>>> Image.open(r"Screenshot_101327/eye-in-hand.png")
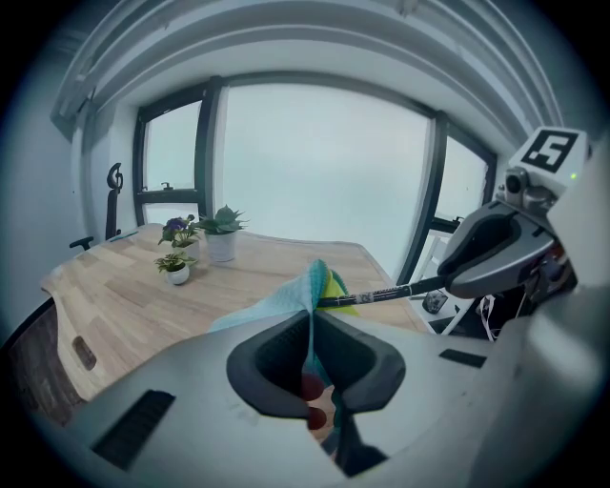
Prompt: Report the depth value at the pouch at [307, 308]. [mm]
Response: Approximately 111 millimeters.

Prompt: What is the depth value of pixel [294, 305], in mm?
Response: Approximately 117 millimeters.

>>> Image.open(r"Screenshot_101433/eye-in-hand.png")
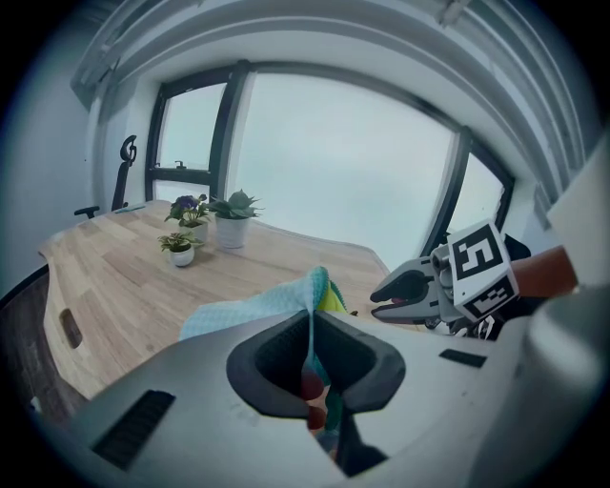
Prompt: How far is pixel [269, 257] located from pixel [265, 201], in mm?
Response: Approximately 711 millimeters.

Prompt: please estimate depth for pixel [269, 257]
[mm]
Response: Approximately 414 millimeters.

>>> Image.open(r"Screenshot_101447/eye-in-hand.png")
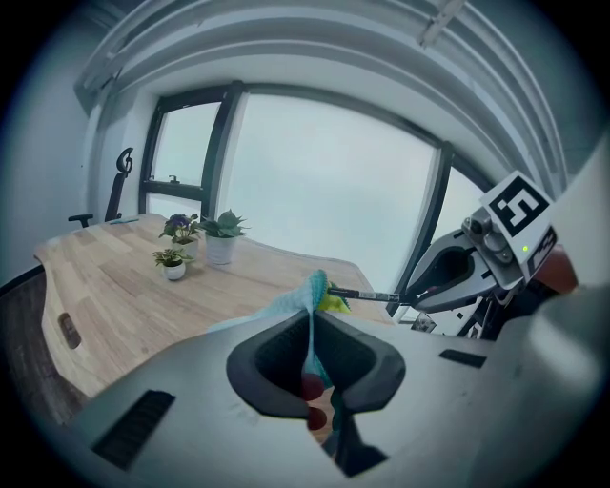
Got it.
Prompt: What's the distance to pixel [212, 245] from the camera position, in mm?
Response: Approximately 390 millimeters.

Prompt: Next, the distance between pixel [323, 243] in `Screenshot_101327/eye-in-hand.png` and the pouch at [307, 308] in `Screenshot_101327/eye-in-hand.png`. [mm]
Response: Approximately 569 millimeters.

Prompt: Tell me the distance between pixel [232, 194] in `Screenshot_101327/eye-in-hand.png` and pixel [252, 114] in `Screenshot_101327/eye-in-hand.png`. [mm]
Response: Approximately 598 millimeters.

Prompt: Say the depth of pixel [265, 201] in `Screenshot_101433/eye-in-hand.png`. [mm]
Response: Approximately 1004 millimeters.

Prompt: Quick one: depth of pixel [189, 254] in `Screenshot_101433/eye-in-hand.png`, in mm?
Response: Approximately 282 millimeters.

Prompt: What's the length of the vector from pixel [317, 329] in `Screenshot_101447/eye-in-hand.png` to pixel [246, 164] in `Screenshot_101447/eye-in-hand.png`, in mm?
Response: Approximately 1150 millimeters.

